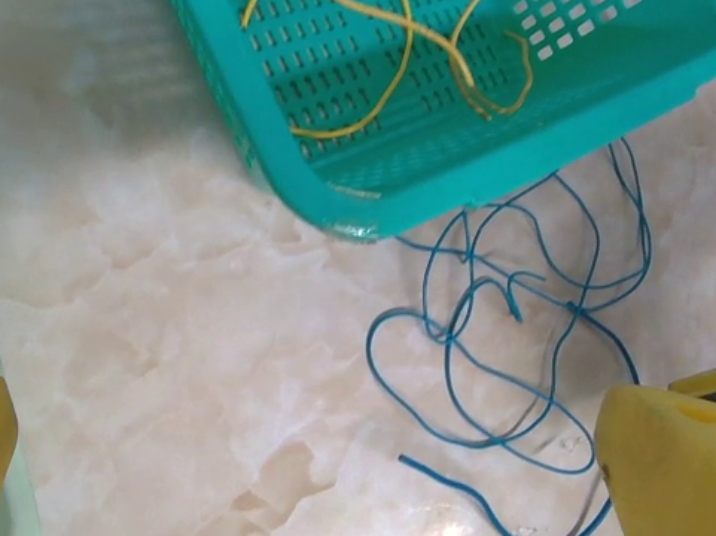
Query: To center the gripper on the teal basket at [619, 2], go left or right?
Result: right
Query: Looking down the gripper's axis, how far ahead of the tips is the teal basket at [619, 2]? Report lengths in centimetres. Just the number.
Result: 25.5
